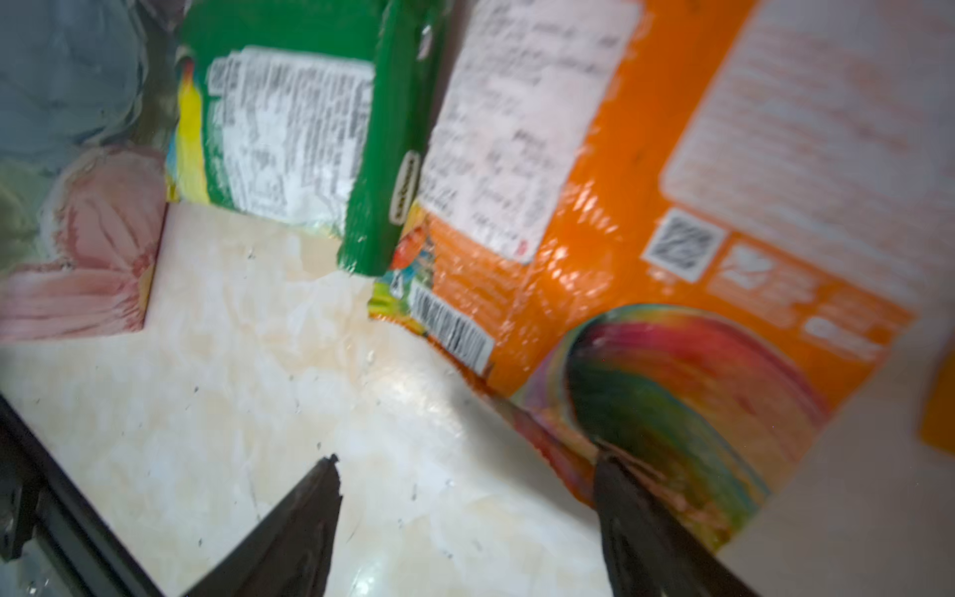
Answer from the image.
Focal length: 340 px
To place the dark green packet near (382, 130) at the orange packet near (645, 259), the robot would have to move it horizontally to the right in the image.
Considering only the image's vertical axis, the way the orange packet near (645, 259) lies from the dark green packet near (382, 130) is down.
